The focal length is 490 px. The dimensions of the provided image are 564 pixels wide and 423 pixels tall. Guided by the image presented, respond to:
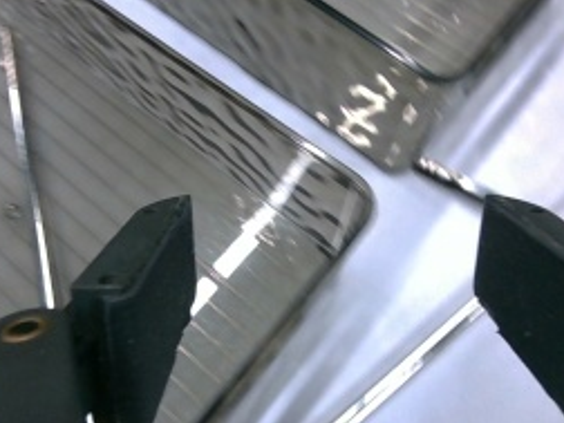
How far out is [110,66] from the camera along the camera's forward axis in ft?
0.703

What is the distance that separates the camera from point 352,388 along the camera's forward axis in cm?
19.4

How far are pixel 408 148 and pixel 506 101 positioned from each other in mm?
79

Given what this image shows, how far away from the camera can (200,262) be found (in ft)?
0.691

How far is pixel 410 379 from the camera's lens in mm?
195

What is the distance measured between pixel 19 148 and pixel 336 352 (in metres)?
0.173

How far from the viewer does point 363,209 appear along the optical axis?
0.140m

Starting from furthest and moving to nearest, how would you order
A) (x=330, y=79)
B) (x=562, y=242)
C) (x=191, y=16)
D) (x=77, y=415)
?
(x=191, y=16) → (x=330, y=79) → (x=562, y=242) → (x=77, y=415)

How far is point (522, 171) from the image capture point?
224 mm

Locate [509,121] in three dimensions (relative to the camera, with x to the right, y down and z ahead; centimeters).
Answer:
(11.2, -4.4, 23.3)

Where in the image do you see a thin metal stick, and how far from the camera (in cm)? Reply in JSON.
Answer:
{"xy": [25, 166], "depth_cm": 22.7}

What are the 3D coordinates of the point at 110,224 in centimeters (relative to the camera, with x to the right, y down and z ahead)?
(-7.5, 0.6, 21.7)

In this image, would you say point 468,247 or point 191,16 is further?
point 191,16

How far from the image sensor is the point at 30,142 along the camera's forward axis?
0.760 ft

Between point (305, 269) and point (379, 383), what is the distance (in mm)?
54

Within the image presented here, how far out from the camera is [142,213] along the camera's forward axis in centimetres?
9.1

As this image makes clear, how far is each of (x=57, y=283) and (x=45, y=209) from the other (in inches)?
1.38
